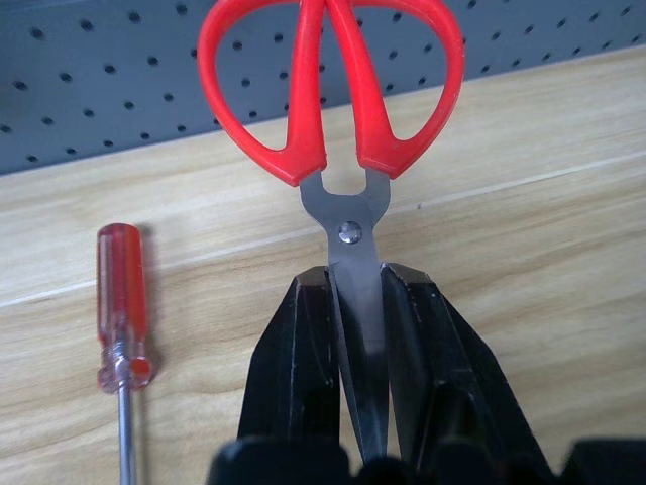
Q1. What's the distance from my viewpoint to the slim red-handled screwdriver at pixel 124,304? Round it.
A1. 19 cm

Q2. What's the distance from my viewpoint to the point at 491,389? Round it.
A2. 7 cm

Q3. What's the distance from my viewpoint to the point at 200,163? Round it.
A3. 25 cm

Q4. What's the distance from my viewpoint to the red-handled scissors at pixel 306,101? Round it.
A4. 11 cm

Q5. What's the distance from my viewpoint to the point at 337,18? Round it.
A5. 12 cm

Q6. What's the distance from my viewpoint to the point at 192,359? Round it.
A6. 19 cm

